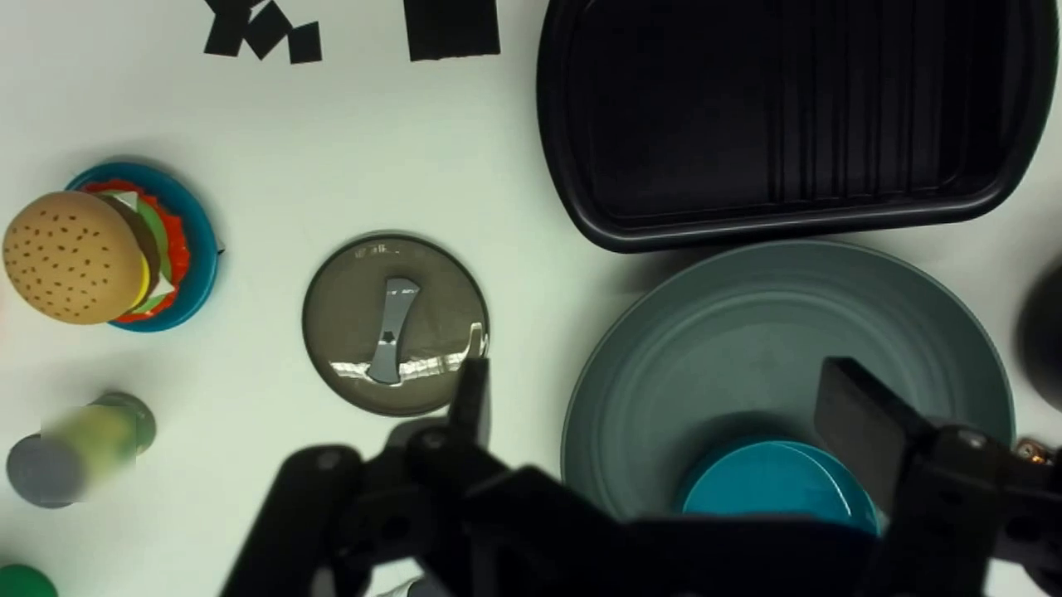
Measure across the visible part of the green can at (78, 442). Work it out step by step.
True span ≈ 4.1 cm
Endpoints: (65, 418), (99, 481)
Span in the image = sqrt((99 - 65)^2 + (481 - 418)^2) = 72 px
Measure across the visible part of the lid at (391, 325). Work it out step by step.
True span ≈ 11.1 cm
Endpoints: (340, 395), (445, 253)
Span in the image = sqrt((445 - 340)^2 + (395 - 253)^2) = 177 px
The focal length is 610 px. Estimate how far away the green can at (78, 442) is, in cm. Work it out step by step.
Depth = focal length * true span / span in the image = 610 * 4.1 / 72 = 34.7 cm
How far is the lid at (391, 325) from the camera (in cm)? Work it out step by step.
Depth = focal length * true span / span in the image = 610 * 11.1 / 177 = 38.3 cm
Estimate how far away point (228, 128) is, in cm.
34.6
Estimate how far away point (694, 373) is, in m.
0.367
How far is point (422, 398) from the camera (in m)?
0.376
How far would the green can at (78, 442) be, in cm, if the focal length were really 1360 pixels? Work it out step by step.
Depth = focal length * true span / span in the image = 1360 * 4.1 / 72 = 77.4 cm
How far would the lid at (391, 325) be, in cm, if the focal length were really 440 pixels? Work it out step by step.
Depth = focal length * true span / span in the image = 440 * 11.1 / 177 = 27.6 cm
